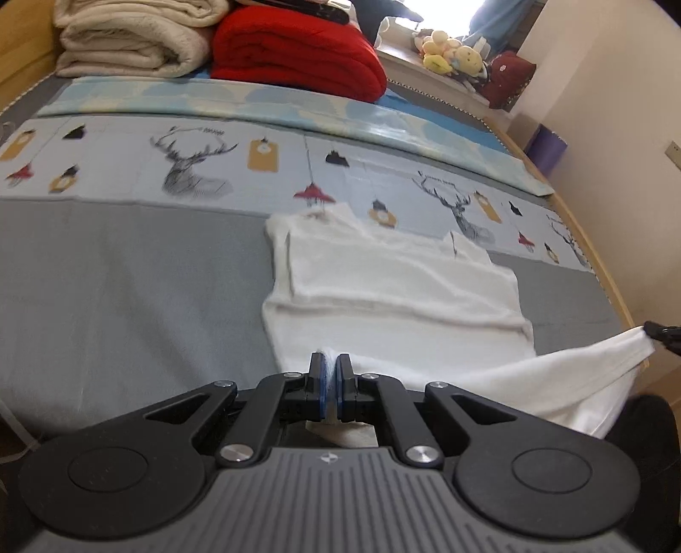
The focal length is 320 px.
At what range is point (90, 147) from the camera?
0.461m

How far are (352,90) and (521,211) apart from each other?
0.692m

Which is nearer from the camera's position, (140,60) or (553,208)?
(140,60)

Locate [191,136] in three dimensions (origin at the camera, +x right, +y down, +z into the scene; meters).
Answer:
(-0.300, -0.314, 0.573)

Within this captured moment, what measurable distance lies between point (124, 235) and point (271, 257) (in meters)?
0.226

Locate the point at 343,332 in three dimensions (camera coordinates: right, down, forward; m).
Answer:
(0.013, 0.060, 0.393)

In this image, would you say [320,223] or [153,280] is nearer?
[153,280]

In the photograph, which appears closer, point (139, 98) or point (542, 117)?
point (139, 98)

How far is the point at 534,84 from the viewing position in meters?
1.273

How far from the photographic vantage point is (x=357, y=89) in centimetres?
90.4

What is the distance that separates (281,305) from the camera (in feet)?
1.301

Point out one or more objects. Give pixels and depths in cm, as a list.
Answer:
- white garment (395, 298): 43.9 cm
- bed (128, 276): 35.3 cm

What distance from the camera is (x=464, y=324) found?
0.454 metres

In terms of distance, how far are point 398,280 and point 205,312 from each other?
10.95 inches

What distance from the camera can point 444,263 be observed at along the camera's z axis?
1.725 feet

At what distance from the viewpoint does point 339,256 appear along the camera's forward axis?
0.466 metres

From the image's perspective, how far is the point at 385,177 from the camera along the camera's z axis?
0.709 meters

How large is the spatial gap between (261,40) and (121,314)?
0.841m
